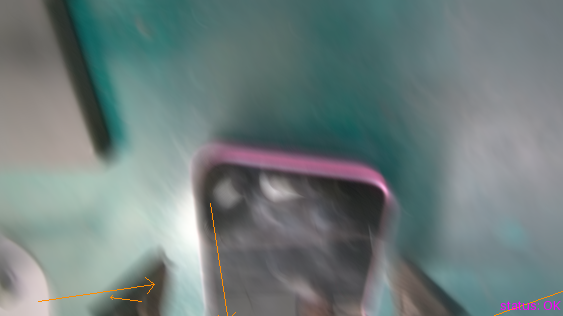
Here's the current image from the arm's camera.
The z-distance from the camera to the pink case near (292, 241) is 97 mm.
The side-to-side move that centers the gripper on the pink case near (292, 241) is 6 mm right.
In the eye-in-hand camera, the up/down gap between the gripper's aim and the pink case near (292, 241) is 7 mm up.
